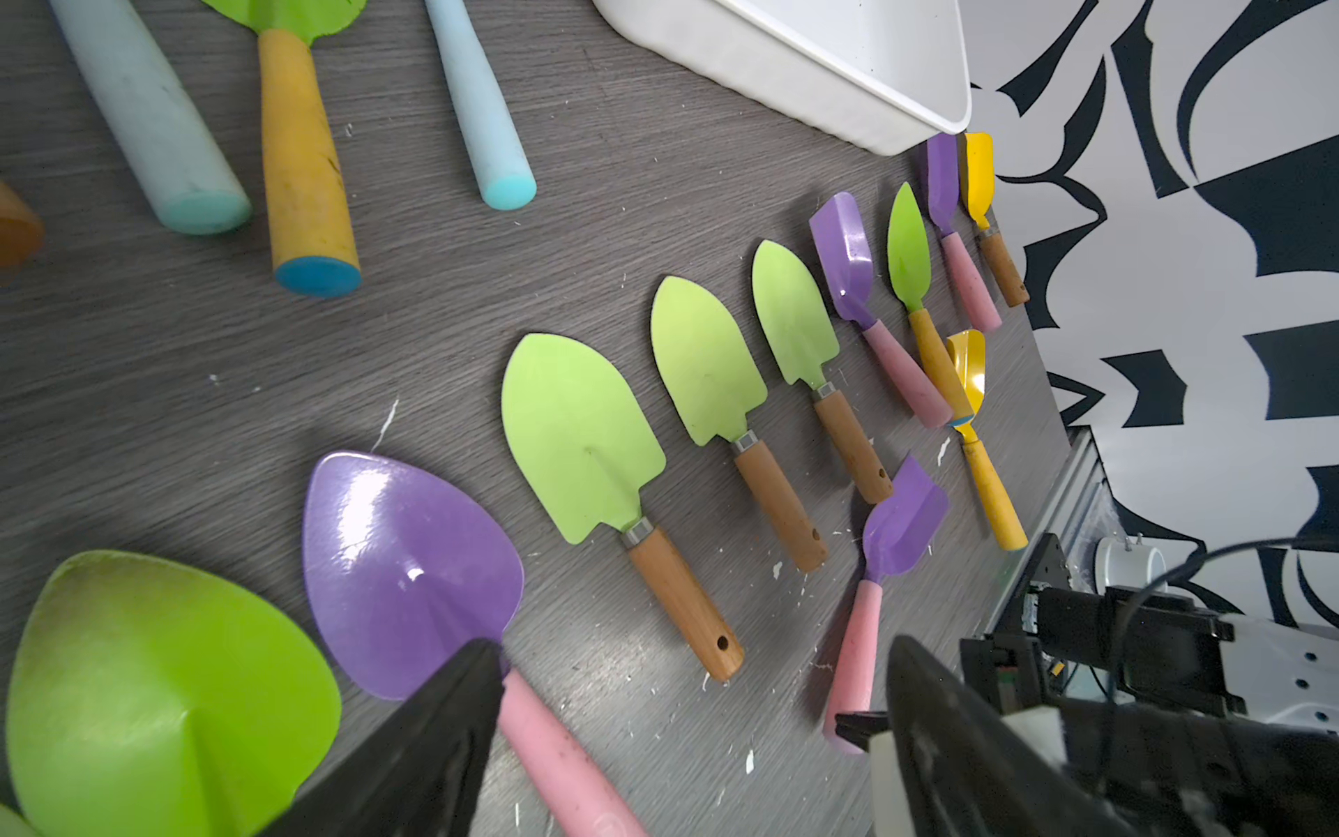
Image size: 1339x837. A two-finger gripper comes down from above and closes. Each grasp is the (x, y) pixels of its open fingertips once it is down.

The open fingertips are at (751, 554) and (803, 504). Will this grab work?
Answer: Yes

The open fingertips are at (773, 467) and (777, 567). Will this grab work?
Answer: No

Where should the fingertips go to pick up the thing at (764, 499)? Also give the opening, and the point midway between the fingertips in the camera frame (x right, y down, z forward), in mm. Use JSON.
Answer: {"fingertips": [[740, 533], [797, 477]], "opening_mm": 58, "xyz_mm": [55, 60, 298]}

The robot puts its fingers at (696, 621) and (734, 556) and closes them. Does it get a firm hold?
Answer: No

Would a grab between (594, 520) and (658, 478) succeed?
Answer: No

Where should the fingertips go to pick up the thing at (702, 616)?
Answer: [[640, 617], [697, 560]]

